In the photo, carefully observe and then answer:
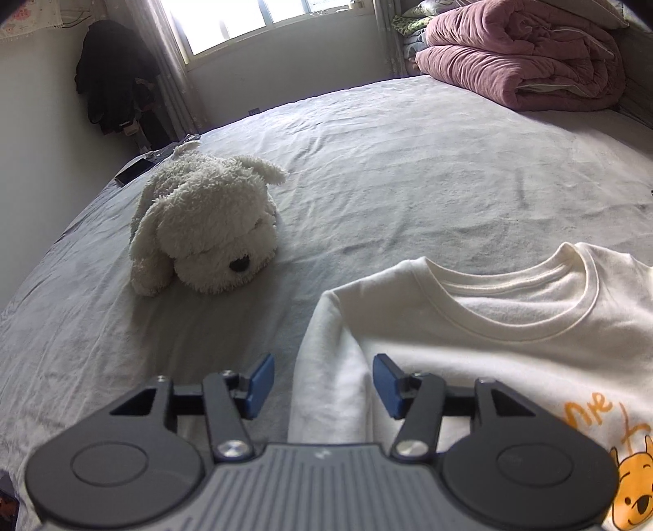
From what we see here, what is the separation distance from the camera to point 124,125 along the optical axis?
156.8cm

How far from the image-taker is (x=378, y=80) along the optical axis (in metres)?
1.717

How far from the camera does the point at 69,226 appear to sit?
832mm

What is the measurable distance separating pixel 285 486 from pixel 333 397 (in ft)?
0.345

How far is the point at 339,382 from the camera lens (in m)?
0.161

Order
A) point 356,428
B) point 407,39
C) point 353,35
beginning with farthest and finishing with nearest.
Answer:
point 353,35
point 407,39
point 356,428

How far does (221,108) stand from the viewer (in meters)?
1.885

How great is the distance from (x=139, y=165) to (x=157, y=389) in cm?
137.6

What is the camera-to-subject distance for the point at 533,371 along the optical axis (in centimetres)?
14.6

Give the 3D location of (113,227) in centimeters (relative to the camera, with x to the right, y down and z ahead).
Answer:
(-50.0, -14.4, 59.8)

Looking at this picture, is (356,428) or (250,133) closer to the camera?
(356,428)

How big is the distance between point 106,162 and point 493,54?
7.368 feet

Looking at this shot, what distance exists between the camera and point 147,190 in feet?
1.188

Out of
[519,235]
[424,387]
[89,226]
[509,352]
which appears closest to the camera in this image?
[424,387]

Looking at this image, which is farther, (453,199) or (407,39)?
(407,39)

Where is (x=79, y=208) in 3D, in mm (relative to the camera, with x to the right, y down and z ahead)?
(-1498, -490, 1400)

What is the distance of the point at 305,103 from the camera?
38.20 inches

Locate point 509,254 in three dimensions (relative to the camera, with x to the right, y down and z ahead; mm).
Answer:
(161, -29, 226)

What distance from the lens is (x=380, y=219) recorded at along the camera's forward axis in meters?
0.304

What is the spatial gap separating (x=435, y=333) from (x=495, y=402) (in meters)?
0.107

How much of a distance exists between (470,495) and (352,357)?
0.444 ft

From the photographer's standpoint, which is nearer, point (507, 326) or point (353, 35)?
point (507, 326)

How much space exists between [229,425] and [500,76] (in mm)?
769
